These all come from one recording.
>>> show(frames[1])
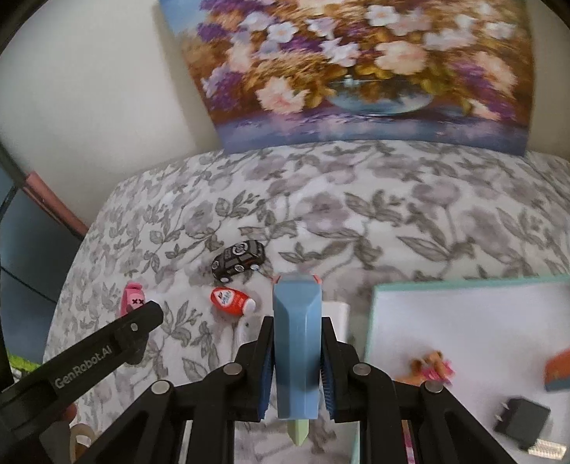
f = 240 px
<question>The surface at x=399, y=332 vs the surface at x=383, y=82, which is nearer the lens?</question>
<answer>The surface at x=399, y=332 is in front.</answer>
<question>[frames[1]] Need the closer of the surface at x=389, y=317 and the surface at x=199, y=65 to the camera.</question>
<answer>The surface at x=389, y=317 is in front.</answer>
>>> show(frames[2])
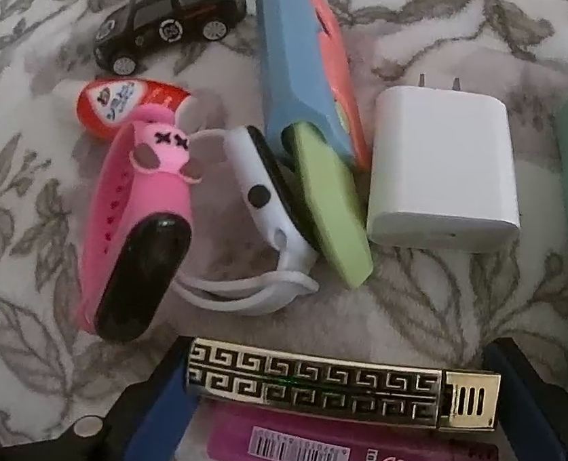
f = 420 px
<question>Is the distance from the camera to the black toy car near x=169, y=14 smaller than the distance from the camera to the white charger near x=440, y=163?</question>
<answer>no</answer>
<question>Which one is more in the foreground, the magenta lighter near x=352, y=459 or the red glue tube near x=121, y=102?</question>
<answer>The magenta lighter, I think.</answer>
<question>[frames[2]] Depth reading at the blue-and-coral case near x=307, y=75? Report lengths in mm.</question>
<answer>The depth is 106 mm.</answer>
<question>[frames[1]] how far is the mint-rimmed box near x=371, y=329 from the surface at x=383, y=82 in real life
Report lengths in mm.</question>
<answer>approx 337 mm</answer>
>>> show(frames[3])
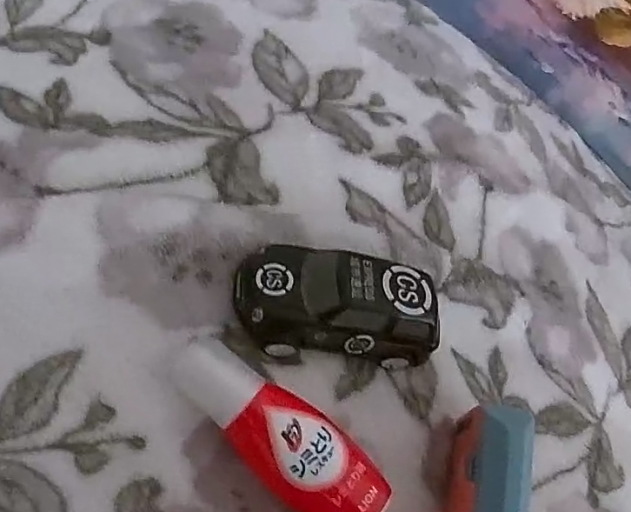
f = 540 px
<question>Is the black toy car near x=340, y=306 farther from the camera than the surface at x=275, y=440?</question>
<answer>yes</answer>
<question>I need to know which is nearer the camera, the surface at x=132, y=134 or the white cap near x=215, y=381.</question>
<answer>The white cap near x=215, y=381 is closer to the camera.</answer>
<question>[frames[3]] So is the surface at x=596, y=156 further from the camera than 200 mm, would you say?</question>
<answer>yes</answer>
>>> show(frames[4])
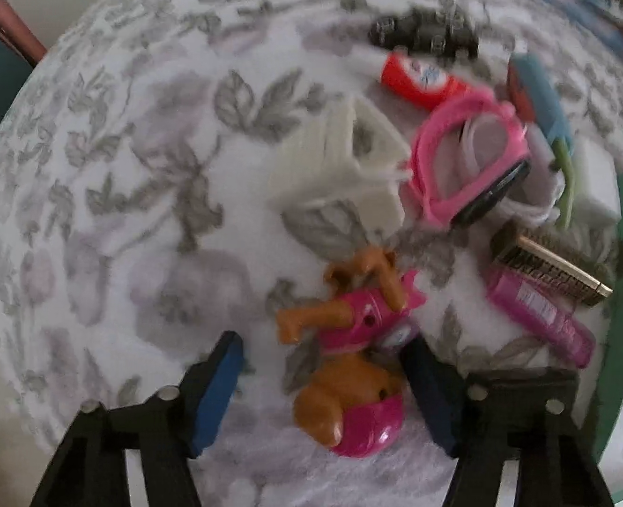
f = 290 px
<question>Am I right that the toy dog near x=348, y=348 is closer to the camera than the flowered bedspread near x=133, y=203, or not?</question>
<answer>yes</answer>
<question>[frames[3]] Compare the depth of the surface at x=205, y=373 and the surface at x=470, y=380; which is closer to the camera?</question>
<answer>That's the surface at x=205, y=373.</answer>
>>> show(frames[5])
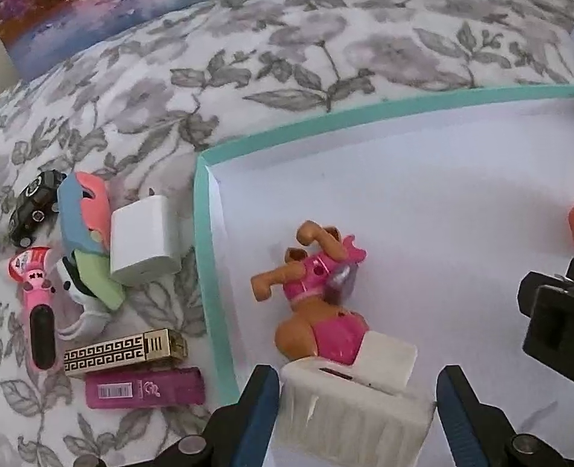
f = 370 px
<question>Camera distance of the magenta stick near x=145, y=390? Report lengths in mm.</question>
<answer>About 180 mm from the camera.</answer>
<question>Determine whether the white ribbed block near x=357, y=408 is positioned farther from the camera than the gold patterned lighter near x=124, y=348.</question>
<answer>no</answer>
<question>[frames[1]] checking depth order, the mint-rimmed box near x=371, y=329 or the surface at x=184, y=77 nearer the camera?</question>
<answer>The nearer one is the mint-rimmed box near x=371, y=329.</answer>
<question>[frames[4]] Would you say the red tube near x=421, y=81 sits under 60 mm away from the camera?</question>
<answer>no</answer>
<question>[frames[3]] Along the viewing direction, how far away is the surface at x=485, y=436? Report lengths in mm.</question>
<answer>It's 158 mm away.</answer>
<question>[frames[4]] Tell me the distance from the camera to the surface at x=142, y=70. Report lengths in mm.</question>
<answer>Looks like 169 mm.</answer>
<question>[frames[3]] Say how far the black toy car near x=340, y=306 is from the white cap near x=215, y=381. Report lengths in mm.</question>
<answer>45 mm</answer>
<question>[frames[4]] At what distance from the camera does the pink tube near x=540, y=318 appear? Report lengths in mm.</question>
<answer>Estimated at 100 mm.</answer>
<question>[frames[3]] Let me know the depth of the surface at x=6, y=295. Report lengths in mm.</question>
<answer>It's 143 mm away.</answer>
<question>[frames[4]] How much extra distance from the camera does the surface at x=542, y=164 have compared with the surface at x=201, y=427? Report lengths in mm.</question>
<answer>Depth difference is 24 mm.</answer>
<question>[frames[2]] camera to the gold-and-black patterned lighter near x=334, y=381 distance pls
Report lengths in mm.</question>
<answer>Around 95 mm.</answer>
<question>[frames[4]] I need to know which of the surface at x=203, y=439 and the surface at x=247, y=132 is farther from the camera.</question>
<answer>The surface at x=247, y=132 is the more distant one.</answer>
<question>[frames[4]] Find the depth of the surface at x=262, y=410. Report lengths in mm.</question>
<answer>That's 116 mm.</answer>
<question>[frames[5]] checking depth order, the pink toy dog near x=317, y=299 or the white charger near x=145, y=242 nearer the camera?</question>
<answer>That's the pink toy dog.</answer>
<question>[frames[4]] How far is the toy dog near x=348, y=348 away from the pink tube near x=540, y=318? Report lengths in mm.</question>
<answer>Roughly 94 mm in a straight line.</answer>
